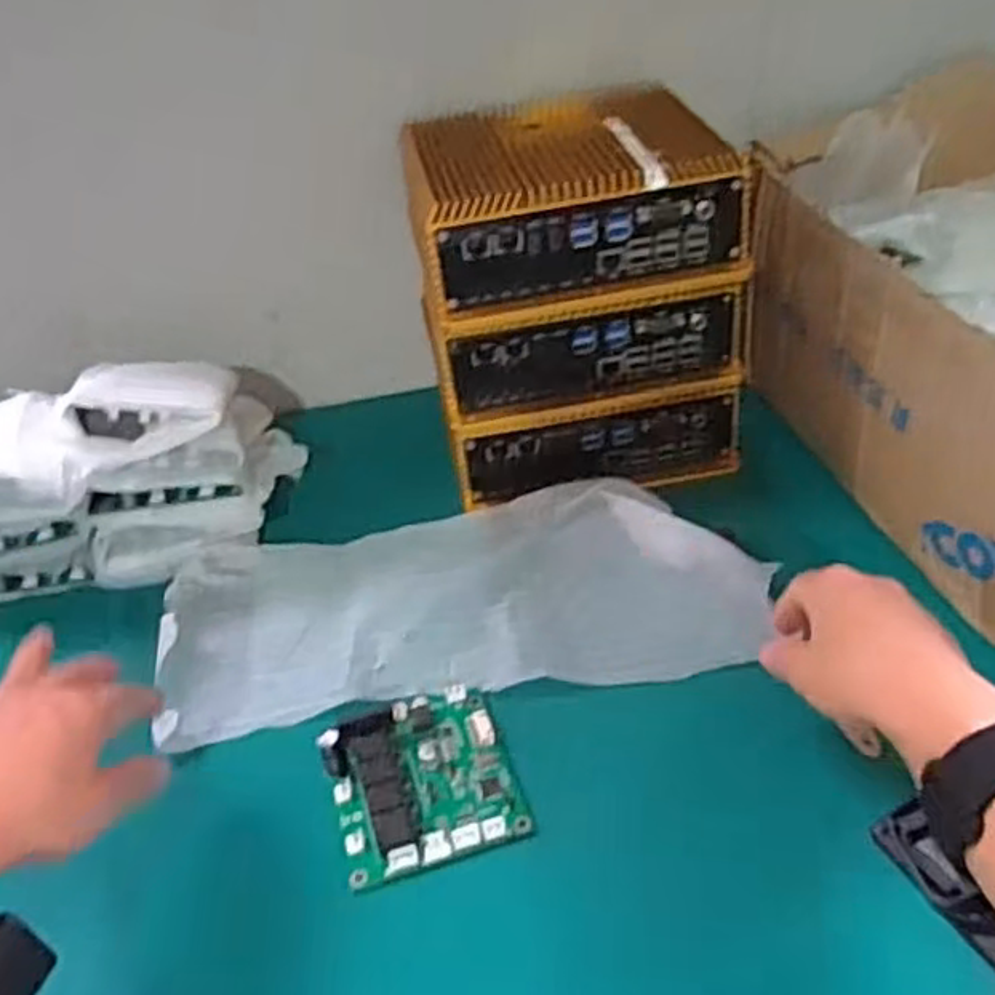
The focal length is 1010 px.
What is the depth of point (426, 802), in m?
0.493
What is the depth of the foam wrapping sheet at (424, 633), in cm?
59.1
